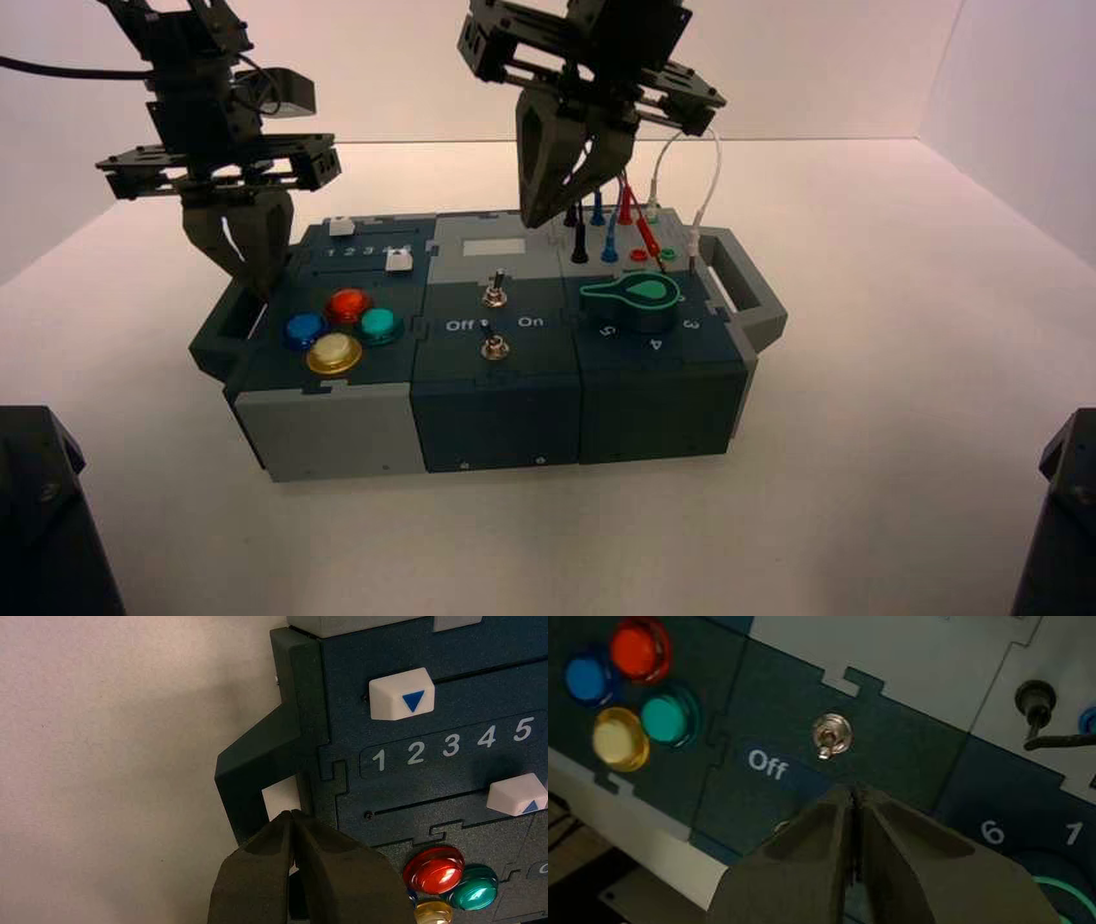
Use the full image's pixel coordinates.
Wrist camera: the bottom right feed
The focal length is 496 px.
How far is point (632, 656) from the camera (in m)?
0.222
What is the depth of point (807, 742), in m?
0.211
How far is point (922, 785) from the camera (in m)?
0.198
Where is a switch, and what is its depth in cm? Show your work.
Position in the image: (831, 734)
Edge pixels: (822, 715), (840, 753)
Size in the image = sqrt((840 - 822)^2 + (753 - 715)^2) = 42 px
True size ≈ 1.7 cm
Depth = focal length * true size / size in the image = 496 * 1.7 / 42 = 20.1 cm
